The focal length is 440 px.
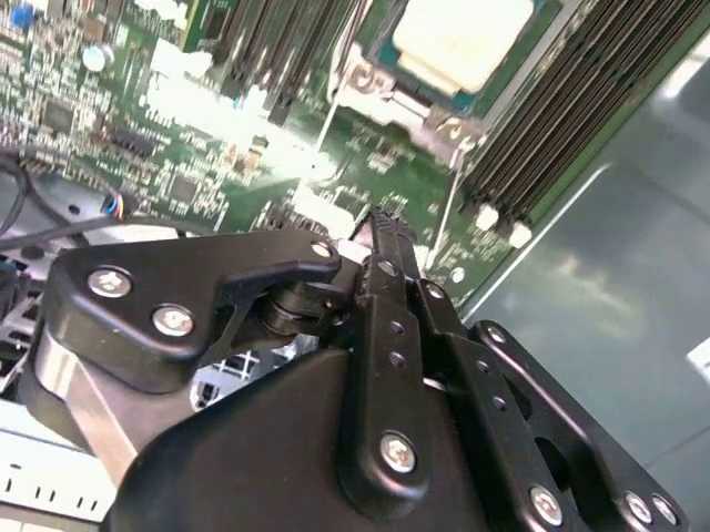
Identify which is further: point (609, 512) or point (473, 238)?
point (473, 238)

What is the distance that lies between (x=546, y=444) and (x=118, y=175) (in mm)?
204

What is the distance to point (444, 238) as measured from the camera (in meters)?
0.23

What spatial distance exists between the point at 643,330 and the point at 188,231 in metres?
0.20

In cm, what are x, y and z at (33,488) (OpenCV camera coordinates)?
(-14.8, 10.5, 20.3)

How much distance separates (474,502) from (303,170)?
0.541 feet

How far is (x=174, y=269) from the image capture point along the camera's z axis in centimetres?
8.0

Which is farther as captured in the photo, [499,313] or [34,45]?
[499,313]

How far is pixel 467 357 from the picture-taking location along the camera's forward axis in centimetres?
9.5

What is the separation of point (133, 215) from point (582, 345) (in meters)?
0.21

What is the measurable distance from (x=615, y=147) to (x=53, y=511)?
0.32 meters

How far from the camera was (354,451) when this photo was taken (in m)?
0.06

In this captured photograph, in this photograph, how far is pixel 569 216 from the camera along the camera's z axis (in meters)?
0.21

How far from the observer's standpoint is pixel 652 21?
0.568 ft

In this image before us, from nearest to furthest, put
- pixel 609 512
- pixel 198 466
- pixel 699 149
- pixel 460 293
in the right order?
pixel 198 466, pixel 609 512, pixel 699 149, pixel 460 293

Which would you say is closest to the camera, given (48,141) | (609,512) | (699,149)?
(609,512)

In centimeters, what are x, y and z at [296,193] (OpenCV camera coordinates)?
(-2.7, -3.4, 21.3)

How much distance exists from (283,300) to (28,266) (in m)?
0.20

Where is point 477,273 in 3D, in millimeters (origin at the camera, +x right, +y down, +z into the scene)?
(68, 5, 242)

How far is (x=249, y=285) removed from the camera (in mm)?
93

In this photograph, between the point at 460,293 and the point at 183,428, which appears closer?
the point at 183,428

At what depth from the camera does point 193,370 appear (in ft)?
0.23

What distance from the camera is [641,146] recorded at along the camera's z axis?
0.608 ft
